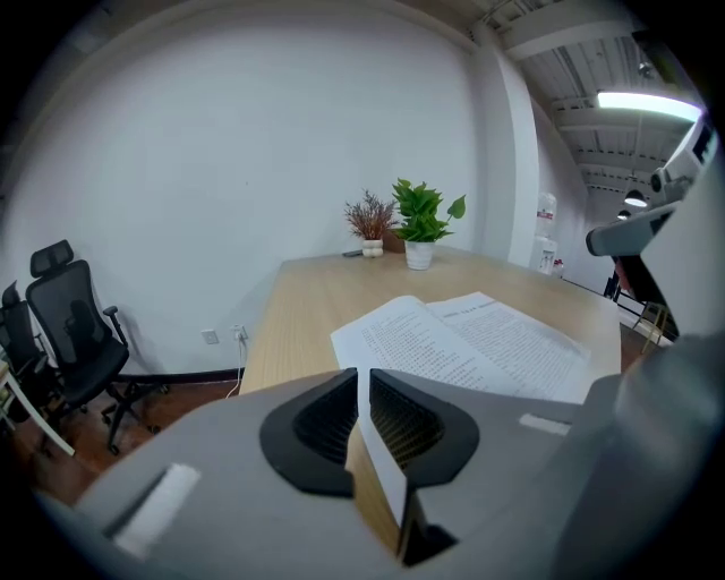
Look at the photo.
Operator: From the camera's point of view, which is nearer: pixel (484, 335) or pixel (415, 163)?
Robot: pixel (484, 335)
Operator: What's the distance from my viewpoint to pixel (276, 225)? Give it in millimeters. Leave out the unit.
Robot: 743
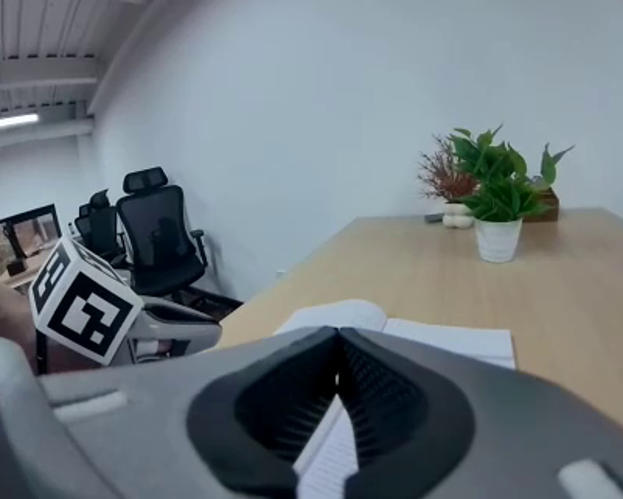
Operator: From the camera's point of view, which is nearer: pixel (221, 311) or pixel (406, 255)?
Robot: pixel (406, 255)
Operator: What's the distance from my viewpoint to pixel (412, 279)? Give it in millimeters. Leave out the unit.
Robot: 450
